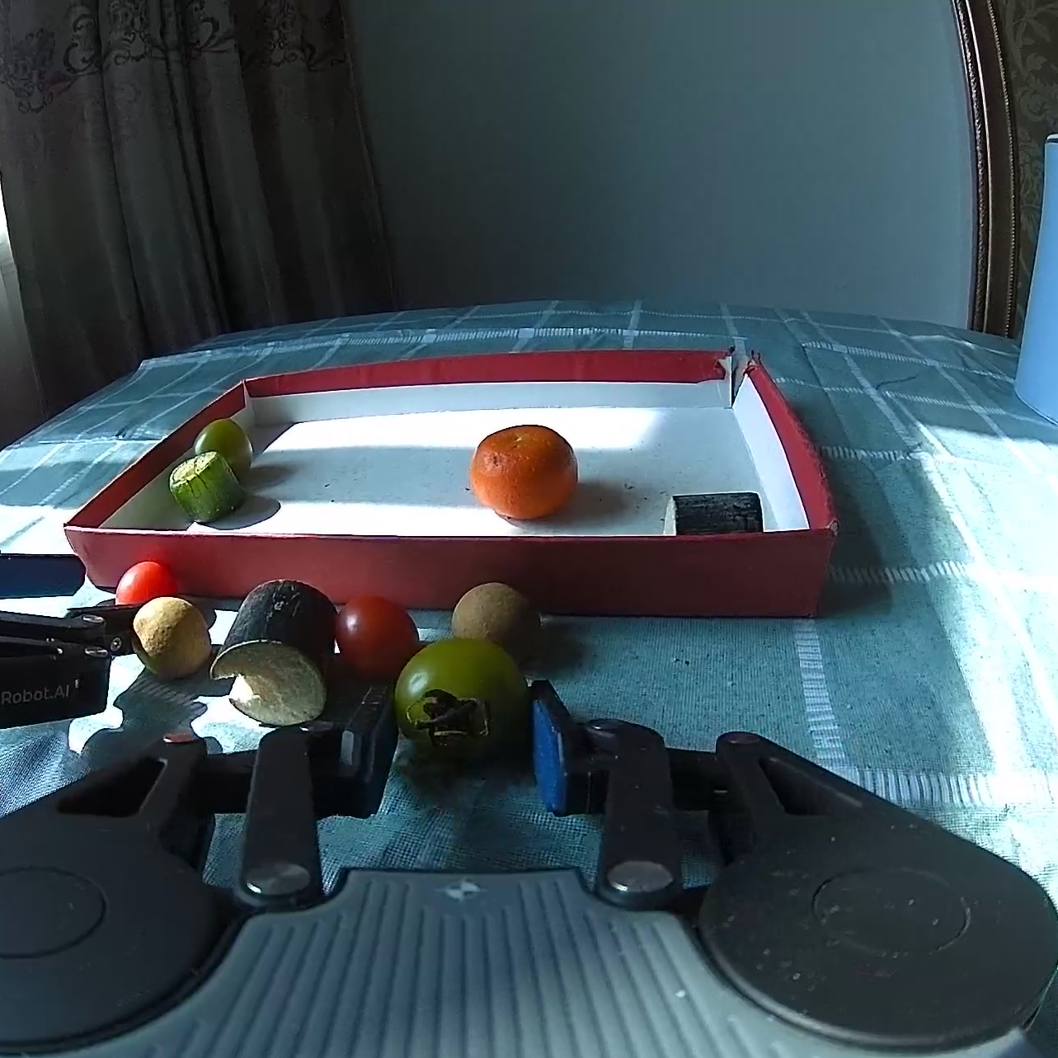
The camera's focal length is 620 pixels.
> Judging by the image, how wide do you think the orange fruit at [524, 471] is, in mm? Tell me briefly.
Approximately 44 millimetres.
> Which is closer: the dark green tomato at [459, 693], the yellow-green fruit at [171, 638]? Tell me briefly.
The dark green tomato is closer.
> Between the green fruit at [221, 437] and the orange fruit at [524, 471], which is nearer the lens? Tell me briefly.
The orange fruit.
